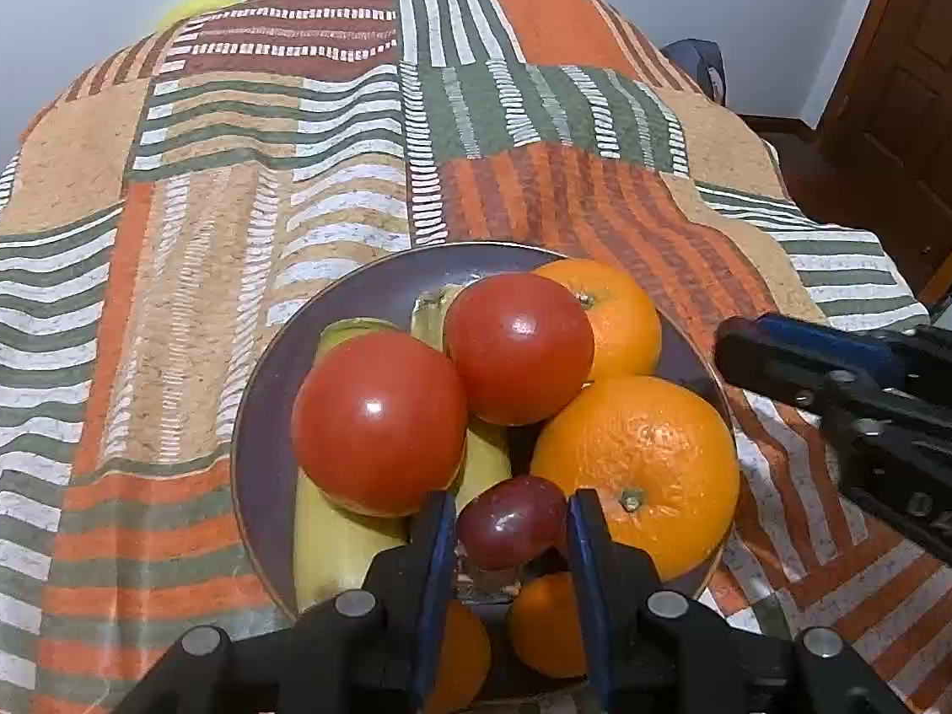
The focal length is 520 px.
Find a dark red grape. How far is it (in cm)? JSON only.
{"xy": [511, 521], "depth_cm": 11.3}
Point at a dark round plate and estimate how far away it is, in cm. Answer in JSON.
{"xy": [260, 438], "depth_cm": 17.8}
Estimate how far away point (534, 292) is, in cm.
14.7
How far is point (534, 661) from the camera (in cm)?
13.5
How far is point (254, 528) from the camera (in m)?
0.159
